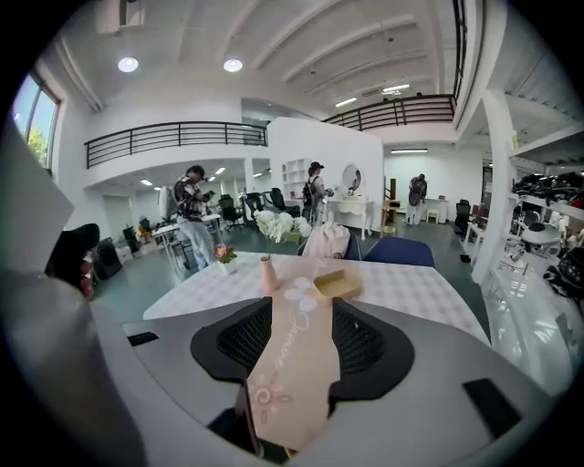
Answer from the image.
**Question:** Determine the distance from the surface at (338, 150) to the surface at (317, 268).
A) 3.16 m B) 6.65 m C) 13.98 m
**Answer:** A)

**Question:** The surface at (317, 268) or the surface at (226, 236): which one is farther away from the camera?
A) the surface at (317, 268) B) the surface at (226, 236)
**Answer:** B)

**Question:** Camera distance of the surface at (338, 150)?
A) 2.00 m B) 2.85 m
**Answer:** B)

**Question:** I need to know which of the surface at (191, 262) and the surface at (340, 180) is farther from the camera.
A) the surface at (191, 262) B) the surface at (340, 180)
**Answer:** B)

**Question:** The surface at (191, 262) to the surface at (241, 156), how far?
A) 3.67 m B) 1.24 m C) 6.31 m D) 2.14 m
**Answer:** A)

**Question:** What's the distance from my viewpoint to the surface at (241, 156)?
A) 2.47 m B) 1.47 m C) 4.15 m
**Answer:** C)

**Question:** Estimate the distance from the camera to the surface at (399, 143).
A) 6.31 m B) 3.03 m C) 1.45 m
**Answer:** B)

